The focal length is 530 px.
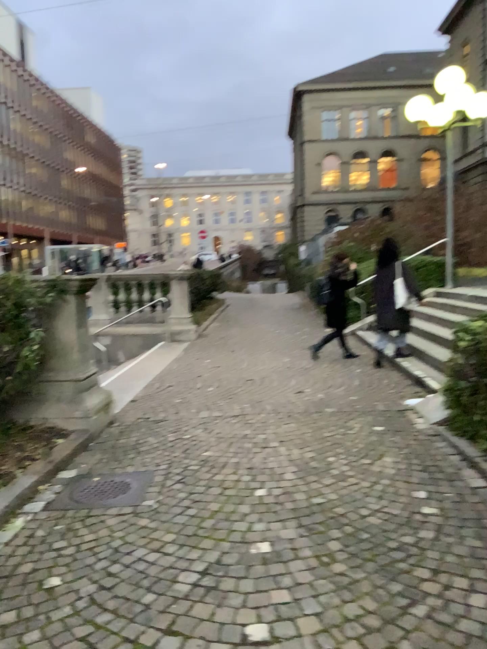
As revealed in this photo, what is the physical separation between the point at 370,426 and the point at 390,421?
0.25 m

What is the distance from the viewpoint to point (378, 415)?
4984 mm

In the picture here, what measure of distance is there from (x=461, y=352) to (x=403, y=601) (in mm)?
2709

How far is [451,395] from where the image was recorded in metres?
4.38

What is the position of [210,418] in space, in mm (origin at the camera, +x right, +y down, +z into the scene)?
(-300, 949, 4984)

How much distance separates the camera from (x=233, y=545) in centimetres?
278

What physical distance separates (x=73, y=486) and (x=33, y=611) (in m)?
1.36

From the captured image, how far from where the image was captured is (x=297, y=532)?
2.87m

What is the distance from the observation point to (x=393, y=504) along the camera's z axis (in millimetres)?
3133

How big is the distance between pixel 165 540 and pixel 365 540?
1065mm

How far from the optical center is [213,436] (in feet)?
14.9

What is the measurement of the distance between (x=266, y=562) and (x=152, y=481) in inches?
50.5

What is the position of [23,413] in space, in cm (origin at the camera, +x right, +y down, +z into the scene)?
(-197, 86, 476)

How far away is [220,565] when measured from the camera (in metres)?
2.59

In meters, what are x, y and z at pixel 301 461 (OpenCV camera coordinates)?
(0.44, 1.07, 3.92)

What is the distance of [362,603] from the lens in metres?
2.21

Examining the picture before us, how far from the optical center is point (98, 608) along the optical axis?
2.28 meters
